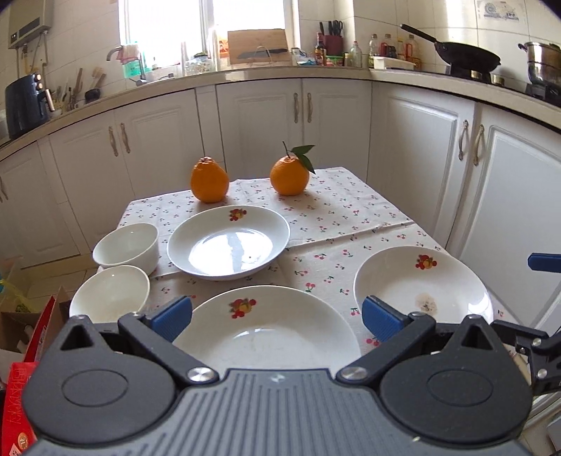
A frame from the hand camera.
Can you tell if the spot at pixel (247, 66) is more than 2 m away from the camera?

No.

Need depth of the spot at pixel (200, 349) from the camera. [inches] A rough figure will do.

9

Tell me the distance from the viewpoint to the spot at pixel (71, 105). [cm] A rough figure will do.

105

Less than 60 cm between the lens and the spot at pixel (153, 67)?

No.

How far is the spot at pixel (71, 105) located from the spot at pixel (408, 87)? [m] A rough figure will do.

1.80

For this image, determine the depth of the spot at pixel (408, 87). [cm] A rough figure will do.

86

